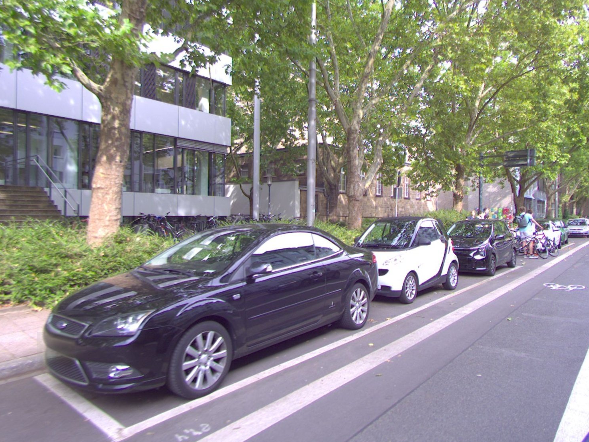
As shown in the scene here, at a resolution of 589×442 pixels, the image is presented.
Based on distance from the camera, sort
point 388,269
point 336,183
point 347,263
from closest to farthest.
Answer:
point 347,263 < point 388,269 < point 336,183

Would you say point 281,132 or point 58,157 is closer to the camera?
point 58,157

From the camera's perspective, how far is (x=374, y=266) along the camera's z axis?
6095mm

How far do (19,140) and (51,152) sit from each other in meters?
1.41

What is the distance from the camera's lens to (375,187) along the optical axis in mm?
43560

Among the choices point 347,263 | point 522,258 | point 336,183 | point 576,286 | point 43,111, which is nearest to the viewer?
point 347,263

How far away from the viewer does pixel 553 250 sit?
1694cm

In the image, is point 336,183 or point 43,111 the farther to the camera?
point 336,183

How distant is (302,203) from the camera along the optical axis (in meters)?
34.3

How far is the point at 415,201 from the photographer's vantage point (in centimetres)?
5120

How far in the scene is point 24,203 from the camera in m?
12.2

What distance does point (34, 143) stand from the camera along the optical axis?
18044 millimetres

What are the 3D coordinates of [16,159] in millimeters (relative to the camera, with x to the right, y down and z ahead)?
(-10688, -2282, 15464)

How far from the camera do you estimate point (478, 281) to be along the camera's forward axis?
9.12m

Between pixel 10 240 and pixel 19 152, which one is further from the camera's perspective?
pixel 19 152

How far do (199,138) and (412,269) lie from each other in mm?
18437

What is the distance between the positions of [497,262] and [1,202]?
14140 mm

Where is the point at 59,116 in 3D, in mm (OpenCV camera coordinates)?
(-10445, -4512, 17855)

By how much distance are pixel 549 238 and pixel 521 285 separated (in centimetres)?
876

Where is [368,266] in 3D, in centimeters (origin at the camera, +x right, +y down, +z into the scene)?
(106, 62, 565)

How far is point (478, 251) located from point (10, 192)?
14166mm

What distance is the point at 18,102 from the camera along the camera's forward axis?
1656 cm

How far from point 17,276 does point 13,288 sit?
0.16m
